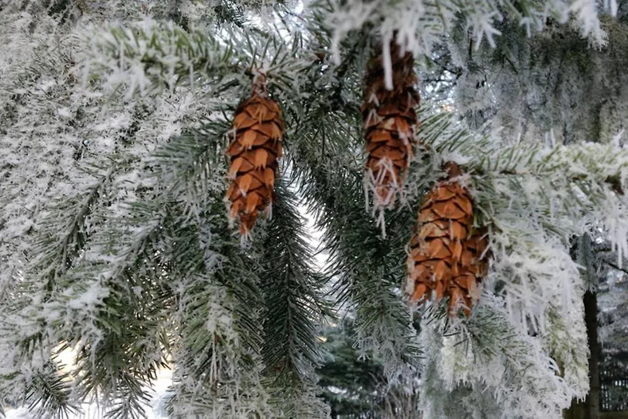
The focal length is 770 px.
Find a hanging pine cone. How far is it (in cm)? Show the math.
Location: (389, 123)
Endpoints: (384, 207), (394, 40)
Span in pixels = √((394 − 384)² + (207 − 40)²) = 167 px
True span ≈ 7.2 cm
Depth = focal length × true span ÷ span in pixels = 770 × 7.2 ÷ 167 = 33.2 cm
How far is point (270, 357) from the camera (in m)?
0.48
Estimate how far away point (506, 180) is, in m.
0.35
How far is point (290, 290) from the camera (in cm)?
49.6
